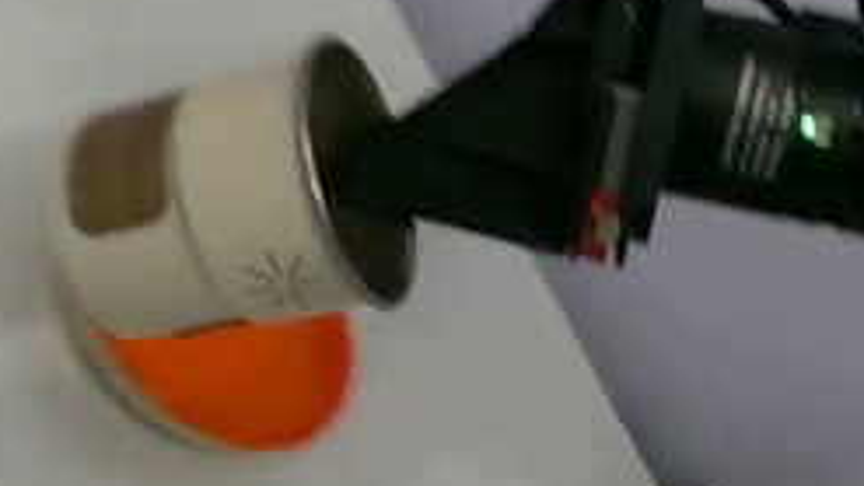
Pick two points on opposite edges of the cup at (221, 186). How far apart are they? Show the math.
Actual size ≈ 6.5 cm
Edges: (201, 86), (249, 319)
Size in pixels = √((249 − 201)² + (319 − 86)²) = 238 px
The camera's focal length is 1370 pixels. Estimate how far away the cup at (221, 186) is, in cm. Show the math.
Distance from the camera = focal length × actual size ÷ size in pixels = 1370 × 6.5 ÷ 238 = 37.4 cm
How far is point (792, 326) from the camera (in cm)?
88.8
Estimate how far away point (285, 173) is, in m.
0.360
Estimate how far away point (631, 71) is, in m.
0.383
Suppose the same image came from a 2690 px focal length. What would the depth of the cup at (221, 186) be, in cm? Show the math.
Distance from the camera = focal length × actual size ÷ size in pixels = 2690 × 6.5 ÷ 238 = 73.5 cm
